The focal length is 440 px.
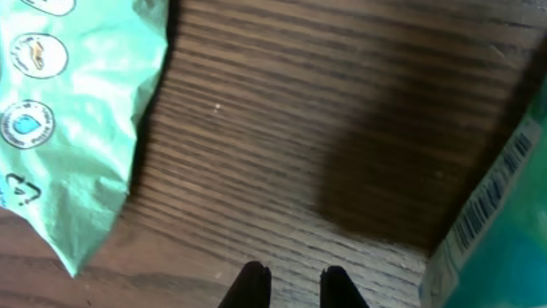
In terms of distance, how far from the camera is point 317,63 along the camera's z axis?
0.11 metres

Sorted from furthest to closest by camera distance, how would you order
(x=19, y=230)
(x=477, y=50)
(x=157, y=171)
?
(x=19, y=230) → (x=157, y=171) → (x=477, y=50)

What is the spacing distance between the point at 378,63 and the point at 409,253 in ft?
0.16

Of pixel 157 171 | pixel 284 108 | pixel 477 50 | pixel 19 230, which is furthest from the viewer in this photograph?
pixel 19 230

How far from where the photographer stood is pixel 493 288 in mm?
76

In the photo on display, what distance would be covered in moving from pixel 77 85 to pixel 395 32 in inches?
3.25

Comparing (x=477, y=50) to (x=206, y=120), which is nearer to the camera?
(x=477, y=50)

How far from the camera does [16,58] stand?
0.11m

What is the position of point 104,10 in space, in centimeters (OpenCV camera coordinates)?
(-4.0, -3.4, 10.4)

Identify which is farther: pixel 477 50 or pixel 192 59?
pixel 192 59

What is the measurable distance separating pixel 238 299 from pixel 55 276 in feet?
0.36

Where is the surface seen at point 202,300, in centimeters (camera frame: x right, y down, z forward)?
(-2.2, 4.5, 13.9)

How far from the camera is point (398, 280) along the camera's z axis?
113 millimetres

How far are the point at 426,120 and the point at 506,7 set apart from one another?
0.03 meters

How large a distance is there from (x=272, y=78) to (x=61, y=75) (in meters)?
0.05

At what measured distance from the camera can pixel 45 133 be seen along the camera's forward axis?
0.12m

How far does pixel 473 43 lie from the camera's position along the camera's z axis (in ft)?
0.31

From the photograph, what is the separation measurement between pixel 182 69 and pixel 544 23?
0.09 metres

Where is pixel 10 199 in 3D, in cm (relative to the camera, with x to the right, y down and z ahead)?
(-6.9, 1.2, 12.0)

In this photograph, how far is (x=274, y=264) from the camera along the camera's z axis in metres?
0.13

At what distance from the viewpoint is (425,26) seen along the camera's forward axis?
9.8 cm

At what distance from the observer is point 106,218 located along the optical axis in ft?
0.41

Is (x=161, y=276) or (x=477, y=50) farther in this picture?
(x=161, y=276)
